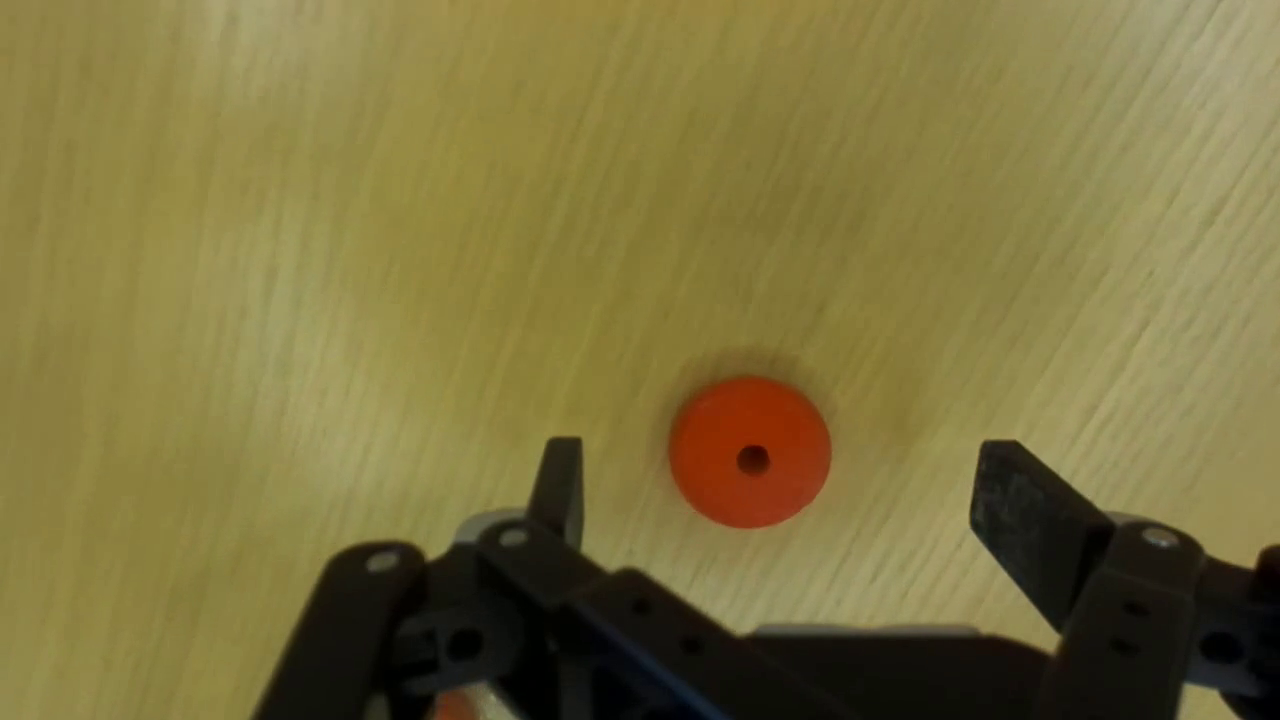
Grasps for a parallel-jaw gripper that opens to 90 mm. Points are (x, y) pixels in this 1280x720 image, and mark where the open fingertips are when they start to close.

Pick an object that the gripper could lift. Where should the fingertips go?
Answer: [[629, 478], [866, 406]]

